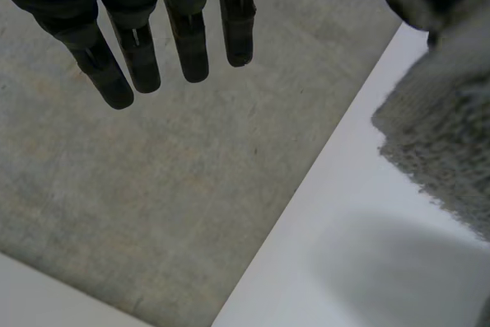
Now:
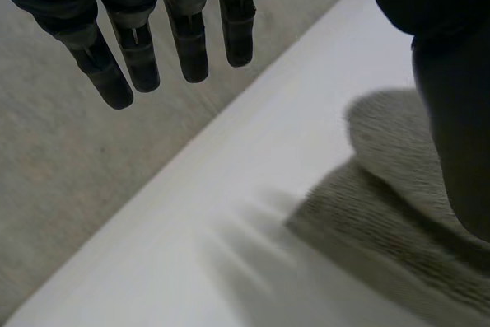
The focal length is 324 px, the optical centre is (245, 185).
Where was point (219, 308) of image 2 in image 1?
out of view
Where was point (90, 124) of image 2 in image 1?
[239, 128]
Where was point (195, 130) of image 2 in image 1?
[343, 106]
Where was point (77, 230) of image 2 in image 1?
[249, 237]
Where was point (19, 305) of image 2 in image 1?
[213, 318]
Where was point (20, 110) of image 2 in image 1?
[177, 131]
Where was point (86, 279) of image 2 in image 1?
[283, 284]
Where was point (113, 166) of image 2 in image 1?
[269, 165]
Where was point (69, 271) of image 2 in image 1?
[255, 279]
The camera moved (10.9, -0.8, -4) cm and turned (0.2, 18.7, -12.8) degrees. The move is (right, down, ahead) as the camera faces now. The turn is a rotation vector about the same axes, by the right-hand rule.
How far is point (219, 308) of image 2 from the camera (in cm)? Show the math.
In image 1: out of view, so can't triangulate
Depth by eye ≈ 24.5 cm
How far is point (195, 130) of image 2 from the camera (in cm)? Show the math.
In image 1: (343, 106)
Lens distortion: small
Without the rotation = (343, 106) rotated by (-0.2, -18.7, 12.8) degrees = (249, 122)
Shift in x = 249 − 195 = 54 px
Pixels from centre = 249 − 245 = 4 px
Depth = (focal length × move right − pixels from centre × move ahead) / shift = (324 × 10.9 − 4 × (-4)) / 54 = (3531.6 − (-16)) / 54 = 3547.6 / 54 = 65.7 cm
